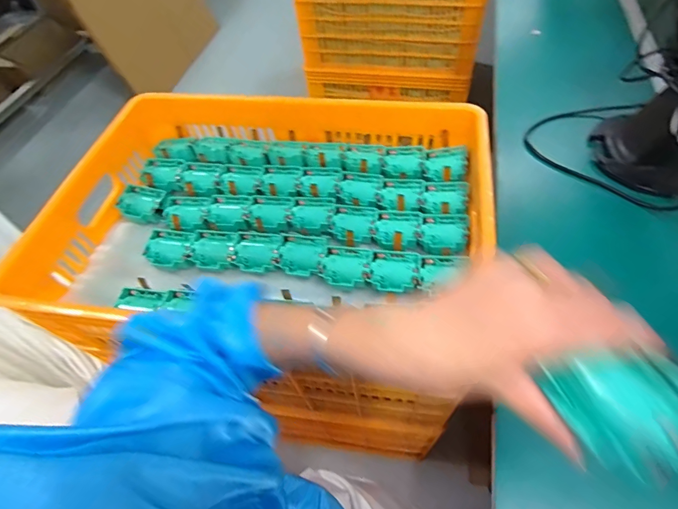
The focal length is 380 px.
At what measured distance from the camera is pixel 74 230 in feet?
2.065

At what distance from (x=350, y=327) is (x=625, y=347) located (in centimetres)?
17.1

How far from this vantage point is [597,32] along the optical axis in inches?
41.91

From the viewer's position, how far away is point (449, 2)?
4.071 feet

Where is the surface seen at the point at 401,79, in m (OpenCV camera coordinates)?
(0.246, -0.687, 1.505)

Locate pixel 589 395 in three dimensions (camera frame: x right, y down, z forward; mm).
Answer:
(146, 82, 215)

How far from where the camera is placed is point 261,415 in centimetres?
33.1

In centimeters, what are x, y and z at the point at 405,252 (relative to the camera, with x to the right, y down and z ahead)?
(10.0, -0.3, 57.1)

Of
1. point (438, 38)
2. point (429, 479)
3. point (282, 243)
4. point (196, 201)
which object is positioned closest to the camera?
point (282, 243)

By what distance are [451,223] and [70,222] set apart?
1.955 ft

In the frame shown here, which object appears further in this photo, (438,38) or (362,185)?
(438,38)

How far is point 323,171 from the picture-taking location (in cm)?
70.7

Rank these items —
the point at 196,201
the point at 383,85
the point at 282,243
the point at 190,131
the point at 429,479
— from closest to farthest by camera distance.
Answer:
1. the point at 282,243
2. the point at 196,201
3. the point at 190,131
4. the point at 429,479
5. the point at 383,85

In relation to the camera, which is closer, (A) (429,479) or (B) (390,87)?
(A) (429,479)

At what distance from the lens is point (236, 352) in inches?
12.68

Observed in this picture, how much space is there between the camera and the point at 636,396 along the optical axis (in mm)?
201

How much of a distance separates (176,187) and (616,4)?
124.4 cm

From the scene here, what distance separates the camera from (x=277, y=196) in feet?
2.251

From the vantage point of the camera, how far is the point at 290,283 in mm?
607

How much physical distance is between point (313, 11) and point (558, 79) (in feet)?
2.751

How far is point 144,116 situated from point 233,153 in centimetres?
18.2

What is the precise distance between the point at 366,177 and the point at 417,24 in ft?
3.069
